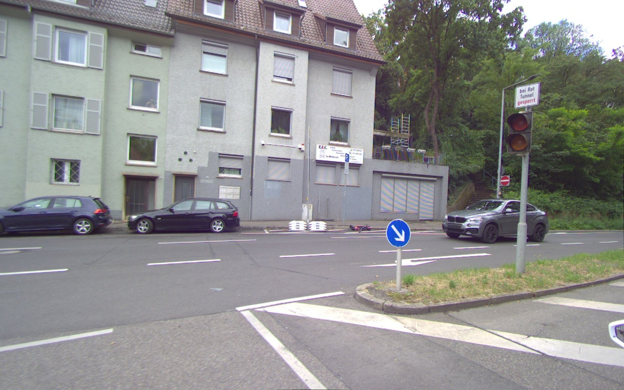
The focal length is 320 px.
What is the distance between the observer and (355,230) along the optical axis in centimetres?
1466

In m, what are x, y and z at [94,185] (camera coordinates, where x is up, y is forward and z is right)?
(0.55, 15.27, -10.50)

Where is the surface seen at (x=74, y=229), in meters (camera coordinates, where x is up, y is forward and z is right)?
(-1.14, 11.91, -8.92)

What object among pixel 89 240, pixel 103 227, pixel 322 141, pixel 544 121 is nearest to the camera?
pixel 89 240

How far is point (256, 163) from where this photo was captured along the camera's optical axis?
17.8m

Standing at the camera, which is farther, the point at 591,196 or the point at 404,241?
the point at 591,196

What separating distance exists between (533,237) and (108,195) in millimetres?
19904

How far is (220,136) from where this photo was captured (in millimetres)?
17546

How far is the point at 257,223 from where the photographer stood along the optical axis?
52.6ft

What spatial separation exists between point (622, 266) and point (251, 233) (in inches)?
436

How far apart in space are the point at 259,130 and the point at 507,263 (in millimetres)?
13977

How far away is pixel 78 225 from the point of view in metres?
12.0

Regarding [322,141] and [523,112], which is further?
[322,141]

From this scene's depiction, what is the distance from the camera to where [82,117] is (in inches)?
591

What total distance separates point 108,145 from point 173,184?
3.45 m

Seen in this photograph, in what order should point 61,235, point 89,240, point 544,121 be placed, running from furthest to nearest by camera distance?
point 544,121
point 61,235
point 89,240

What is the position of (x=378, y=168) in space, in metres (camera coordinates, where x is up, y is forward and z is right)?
(1.81, 21.01, 4.22)

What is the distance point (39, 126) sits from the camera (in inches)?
569

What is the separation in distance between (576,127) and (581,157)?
4.93 m

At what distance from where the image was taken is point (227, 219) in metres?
13.7

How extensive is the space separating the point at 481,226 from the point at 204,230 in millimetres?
11261

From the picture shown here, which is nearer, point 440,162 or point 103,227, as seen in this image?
point 103,227

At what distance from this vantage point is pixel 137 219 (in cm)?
1259
